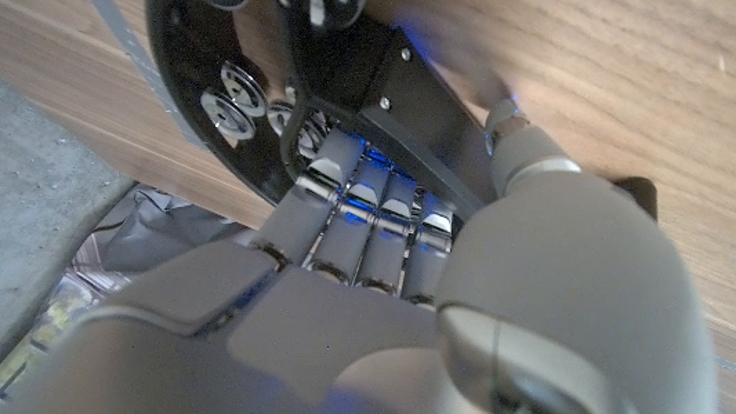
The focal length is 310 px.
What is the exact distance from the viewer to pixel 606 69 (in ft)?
0.338

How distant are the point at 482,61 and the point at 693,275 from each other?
202mm

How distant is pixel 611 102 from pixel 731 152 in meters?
0.052

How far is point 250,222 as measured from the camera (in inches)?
19.67

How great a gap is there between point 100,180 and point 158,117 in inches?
12.59

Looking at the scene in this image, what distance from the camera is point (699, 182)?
12.3 cm

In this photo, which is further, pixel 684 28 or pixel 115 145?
pixel 115 145

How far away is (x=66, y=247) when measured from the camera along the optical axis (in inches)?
19.83

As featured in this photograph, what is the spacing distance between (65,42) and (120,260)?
0.328 m

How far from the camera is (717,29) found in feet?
0.266

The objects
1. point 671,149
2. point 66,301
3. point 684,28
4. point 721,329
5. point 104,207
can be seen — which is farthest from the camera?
point 104,207

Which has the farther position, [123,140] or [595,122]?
[123,140]

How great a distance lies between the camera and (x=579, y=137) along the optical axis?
0.429 feet

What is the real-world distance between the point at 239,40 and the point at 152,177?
0.403 m

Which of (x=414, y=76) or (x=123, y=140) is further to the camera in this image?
(x=123, y=140)

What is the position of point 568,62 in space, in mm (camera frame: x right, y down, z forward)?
(75, -50, 107)

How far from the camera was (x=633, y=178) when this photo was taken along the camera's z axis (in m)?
0.136

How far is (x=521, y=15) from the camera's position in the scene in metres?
0.102

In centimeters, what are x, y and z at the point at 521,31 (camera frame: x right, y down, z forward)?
(5.5, -5.8, 10.6)

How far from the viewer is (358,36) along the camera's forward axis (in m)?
0.113

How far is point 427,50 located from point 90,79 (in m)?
0.294

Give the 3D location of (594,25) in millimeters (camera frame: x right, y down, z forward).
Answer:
(75, -55, 94)

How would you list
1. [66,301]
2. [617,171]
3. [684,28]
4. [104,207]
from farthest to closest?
[104,207]
[66,301]
[617,171]
[684,28]
